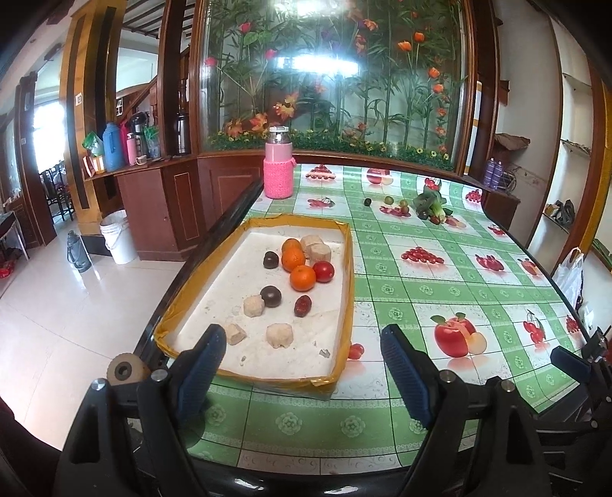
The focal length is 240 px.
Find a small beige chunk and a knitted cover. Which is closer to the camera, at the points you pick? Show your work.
Small beige chunk: pixel (279, 333), depth ≈ 23.5 cm
Knitted cover: pixel (277, 173), depth ≈ 54.0 cm
Comparison: 23.5 < 54.0
Answer: small beige chunk
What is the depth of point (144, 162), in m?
1.171
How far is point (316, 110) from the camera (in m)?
1.191
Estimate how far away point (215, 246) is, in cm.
38.1
